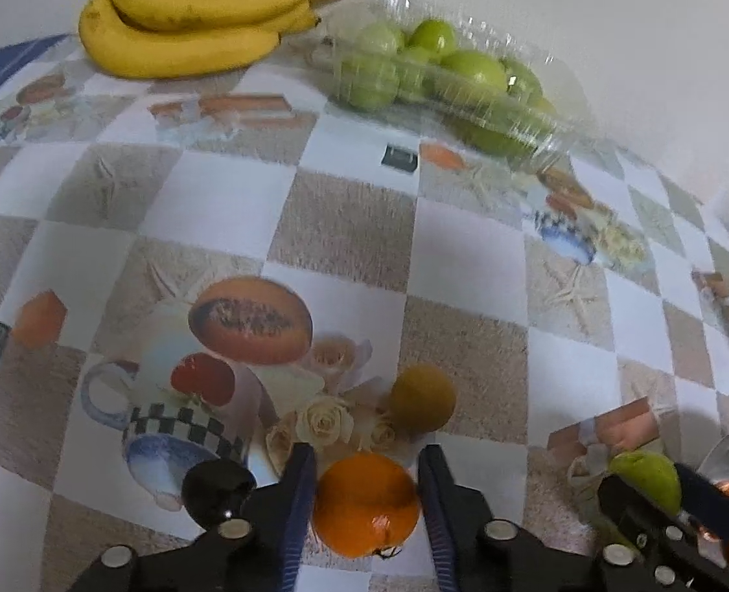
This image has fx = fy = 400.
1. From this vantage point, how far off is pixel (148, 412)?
13.6 centimeters.
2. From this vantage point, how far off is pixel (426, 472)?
9.7 centimeters.
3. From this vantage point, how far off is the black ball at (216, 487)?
11.2 centimeters.
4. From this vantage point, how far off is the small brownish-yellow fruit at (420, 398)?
14.5 centimeters.
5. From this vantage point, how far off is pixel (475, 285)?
19.8 centimeters.
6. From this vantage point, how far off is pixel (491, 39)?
28.2 centimeters.
